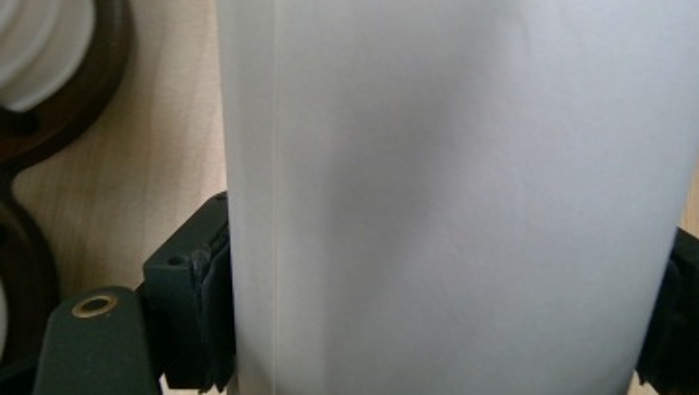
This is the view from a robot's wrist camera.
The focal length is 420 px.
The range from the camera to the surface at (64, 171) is 156 millimeters.
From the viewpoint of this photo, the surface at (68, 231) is 152 millimeters away.
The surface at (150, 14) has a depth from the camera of 168 millimeters.
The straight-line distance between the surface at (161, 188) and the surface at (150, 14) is 69 millimeters.
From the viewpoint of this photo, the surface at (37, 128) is 145 millimeters away.
